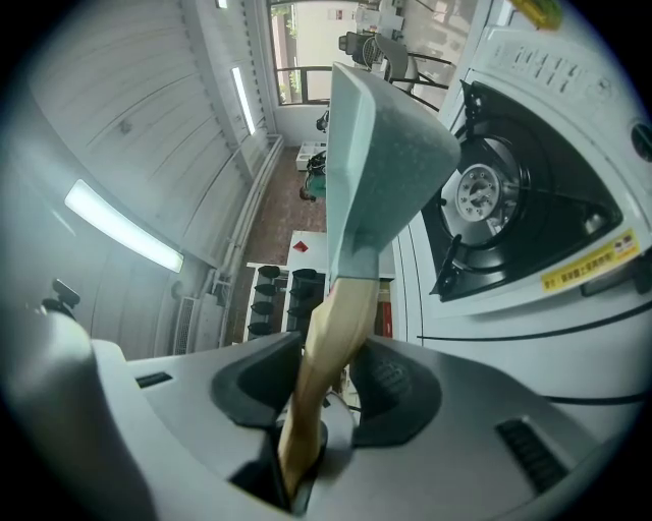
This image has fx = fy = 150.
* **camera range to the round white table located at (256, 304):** no round white table in this image
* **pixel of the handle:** (329, 346)
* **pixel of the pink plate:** no pink plate in this image
